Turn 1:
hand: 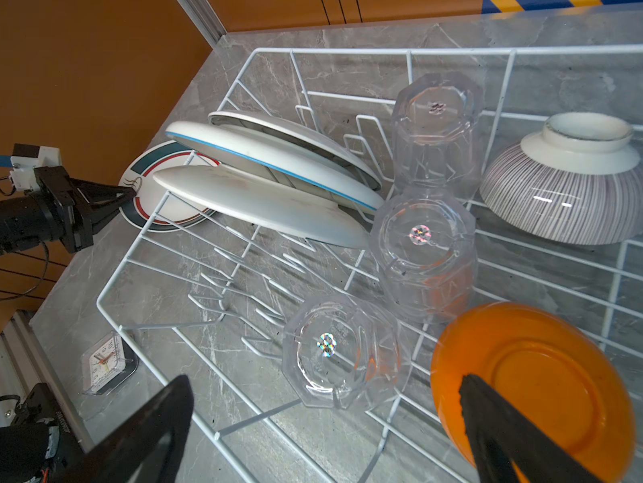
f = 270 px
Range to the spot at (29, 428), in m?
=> It's 0.365 m away.
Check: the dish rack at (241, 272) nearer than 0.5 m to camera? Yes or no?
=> yes
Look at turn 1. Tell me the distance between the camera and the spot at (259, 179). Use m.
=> Roughly 0.189 m.
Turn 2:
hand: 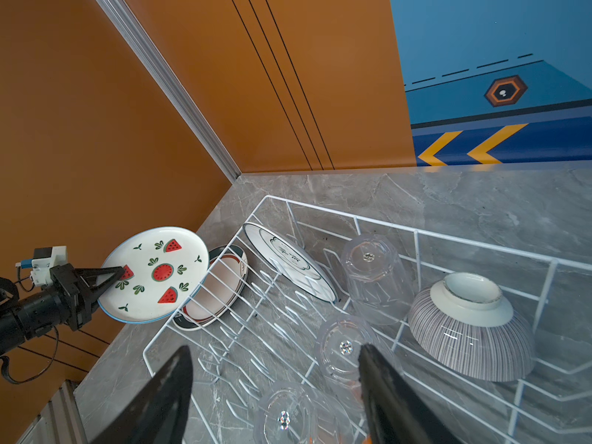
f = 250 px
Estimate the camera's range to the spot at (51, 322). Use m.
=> Looks like 0.356 m.
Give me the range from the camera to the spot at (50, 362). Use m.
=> Roughly 0.567 m.
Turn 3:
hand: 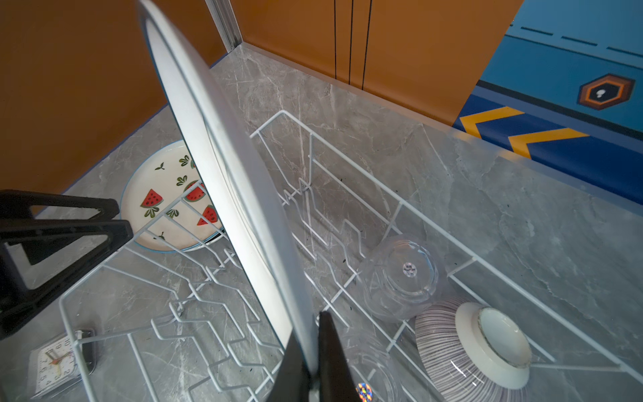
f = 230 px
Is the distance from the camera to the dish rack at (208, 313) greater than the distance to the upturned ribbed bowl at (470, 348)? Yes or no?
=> yes
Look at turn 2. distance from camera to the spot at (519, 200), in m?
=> 0.404 m from the camera.
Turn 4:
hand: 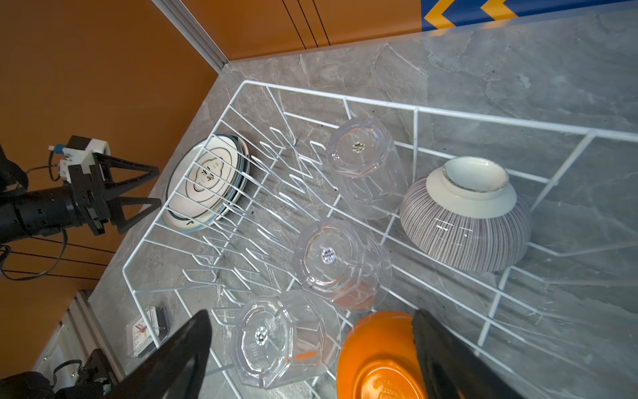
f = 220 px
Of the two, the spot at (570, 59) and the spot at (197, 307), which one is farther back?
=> The spot at (197, 307), by depth.
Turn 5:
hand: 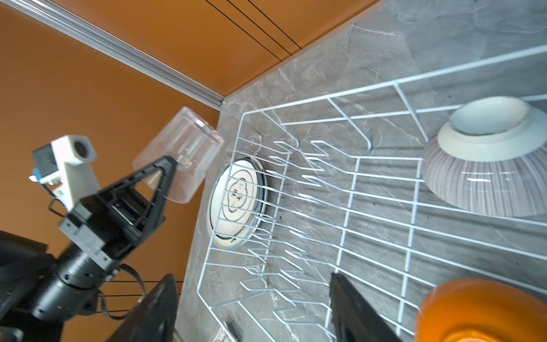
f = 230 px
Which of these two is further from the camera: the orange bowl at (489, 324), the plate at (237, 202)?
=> The plate is more distant.
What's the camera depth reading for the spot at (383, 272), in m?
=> I'd estimate 0.314 m.
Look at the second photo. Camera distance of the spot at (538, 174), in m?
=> Depth: 0.417 m.
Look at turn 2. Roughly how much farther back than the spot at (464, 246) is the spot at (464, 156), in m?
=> About 0.109 m.
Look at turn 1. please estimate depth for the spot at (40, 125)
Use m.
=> Approximately 0.500 m.
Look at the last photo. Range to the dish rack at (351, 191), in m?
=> 0.354 m from the camera.
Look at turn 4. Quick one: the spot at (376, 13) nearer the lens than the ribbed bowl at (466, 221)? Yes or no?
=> no
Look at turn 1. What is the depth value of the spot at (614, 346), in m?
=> About 0.200 m.
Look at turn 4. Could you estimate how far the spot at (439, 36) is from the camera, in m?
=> 0.374 m or so.
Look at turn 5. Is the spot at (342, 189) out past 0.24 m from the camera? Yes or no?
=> yes
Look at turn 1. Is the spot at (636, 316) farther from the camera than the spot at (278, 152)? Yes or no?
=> yes
